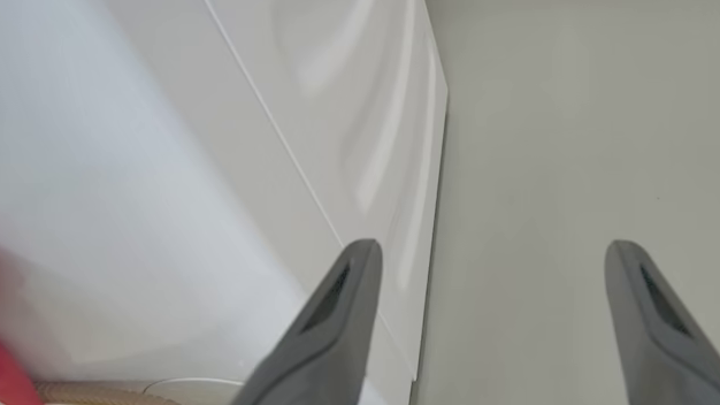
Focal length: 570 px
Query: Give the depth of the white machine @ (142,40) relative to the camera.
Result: about 0.193 metres
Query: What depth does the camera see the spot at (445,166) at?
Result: about 0.606 metres
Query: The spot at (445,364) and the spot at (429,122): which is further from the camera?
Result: the spot at (429,122)
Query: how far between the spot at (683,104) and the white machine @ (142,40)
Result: about 0.545 metres
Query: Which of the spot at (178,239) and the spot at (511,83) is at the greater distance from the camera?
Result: the spot at (511,83)
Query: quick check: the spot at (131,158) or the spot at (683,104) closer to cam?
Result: the spot at (131,158)
